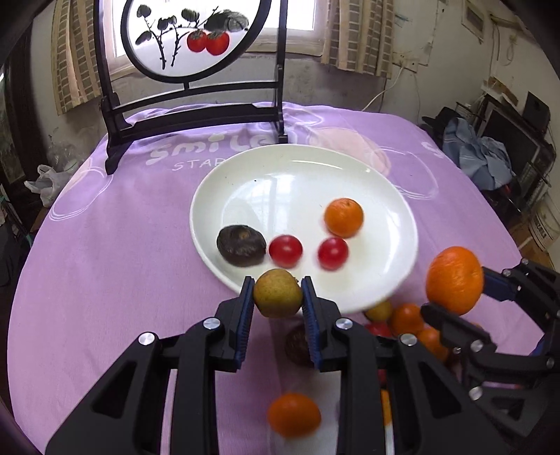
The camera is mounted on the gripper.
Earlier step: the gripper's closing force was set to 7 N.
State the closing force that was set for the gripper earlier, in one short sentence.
The gripper's closing force was set to 7 N.
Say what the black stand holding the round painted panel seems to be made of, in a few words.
Dark painted or lacquered wood
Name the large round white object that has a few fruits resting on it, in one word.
Plate
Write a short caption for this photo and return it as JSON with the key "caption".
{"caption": "Robot grippers handling small fruits at a table with a purple cover"}
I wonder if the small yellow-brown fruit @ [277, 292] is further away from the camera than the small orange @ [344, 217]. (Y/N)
N
